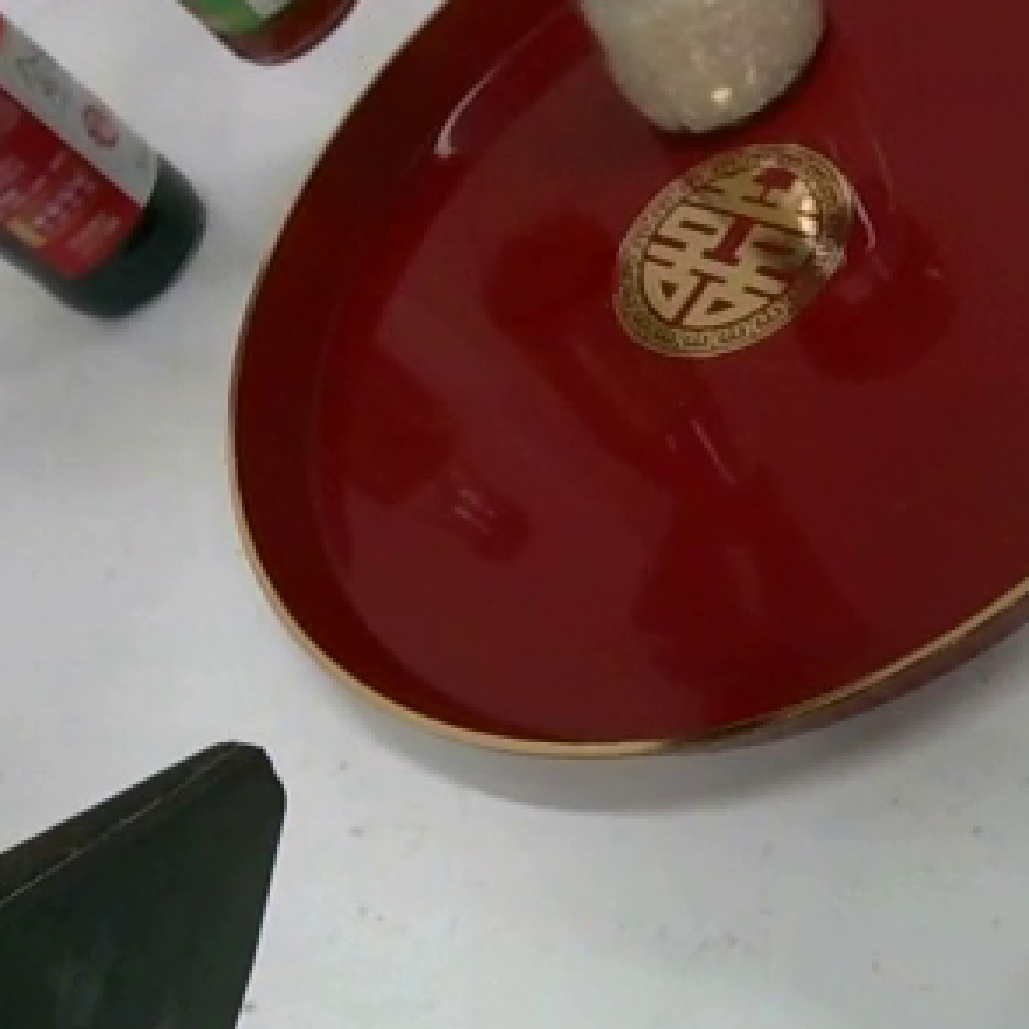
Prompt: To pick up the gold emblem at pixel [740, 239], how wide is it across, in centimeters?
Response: 6.9 centimeters.

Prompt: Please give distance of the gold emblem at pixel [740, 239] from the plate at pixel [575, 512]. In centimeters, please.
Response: 8.7 centimeters.

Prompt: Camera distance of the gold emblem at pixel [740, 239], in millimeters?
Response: 370 millimeters.

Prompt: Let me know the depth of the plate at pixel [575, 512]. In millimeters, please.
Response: 352 millimeters.

